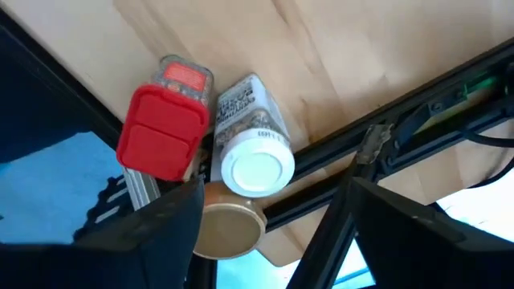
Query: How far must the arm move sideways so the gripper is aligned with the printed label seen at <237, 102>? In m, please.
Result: left 0.027
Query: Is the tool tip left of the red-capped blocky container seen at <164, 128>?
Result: no
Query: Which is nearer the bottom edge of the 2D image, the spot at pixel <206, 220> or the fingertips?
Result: the spot at pixel <206, 220>
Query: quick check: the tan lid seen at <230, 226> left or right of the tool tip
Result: left
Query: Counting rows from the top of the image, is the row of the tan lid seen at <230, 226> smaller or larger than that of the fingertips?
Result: larger
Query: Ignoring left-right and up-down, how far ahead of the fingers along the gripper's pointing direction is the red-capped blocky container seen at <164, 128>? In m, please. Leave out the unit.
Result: 0.074
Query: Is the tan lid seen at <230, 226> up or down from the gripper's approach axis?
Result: down
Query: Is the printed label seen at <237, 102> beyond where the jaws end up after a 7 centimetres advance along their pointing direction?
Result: yes
